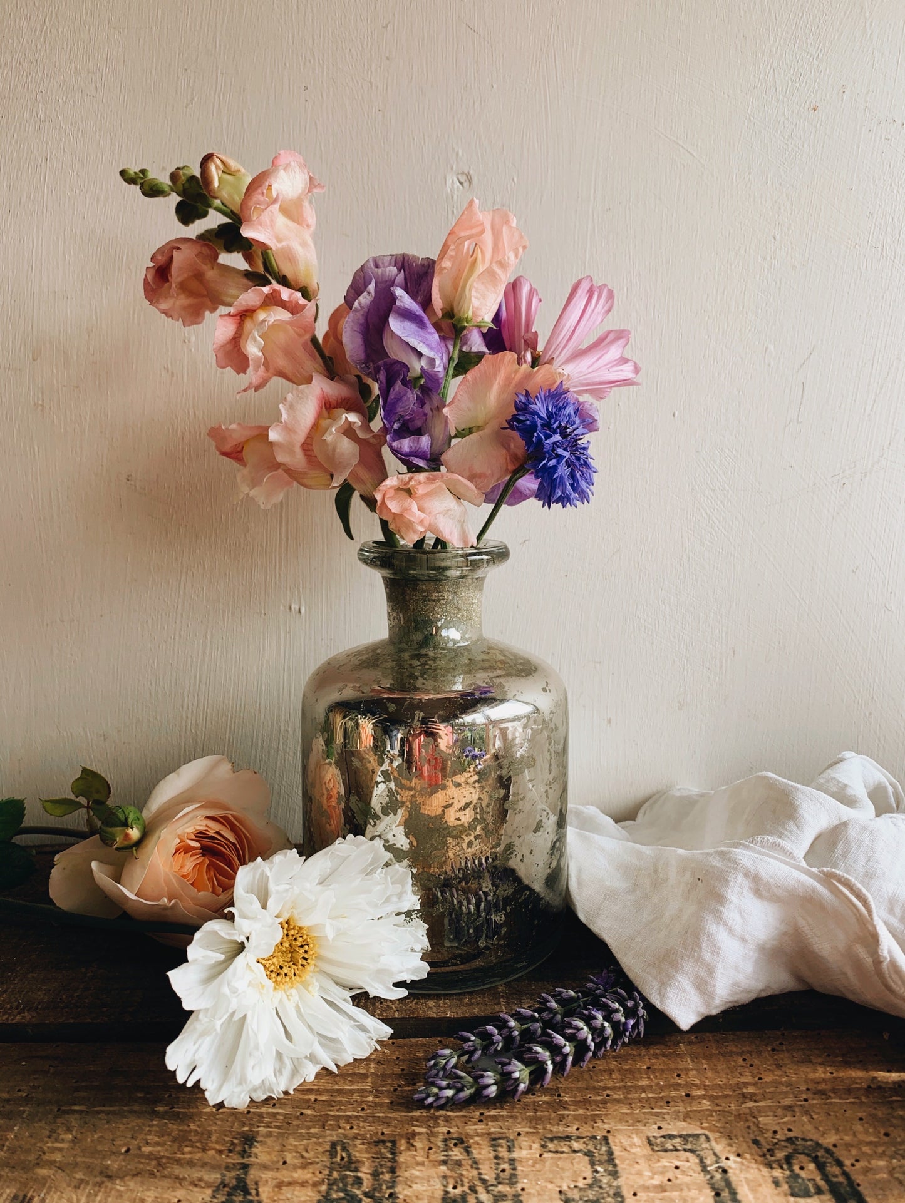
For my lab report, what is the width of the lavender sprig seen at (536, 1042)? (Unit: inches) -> 0.9 inches
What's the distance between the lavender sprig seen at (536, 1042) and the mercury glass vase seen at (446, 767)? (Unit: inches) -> 3.4 inches
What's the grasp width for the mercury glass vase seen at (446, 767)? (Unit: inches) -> 3.4 inches
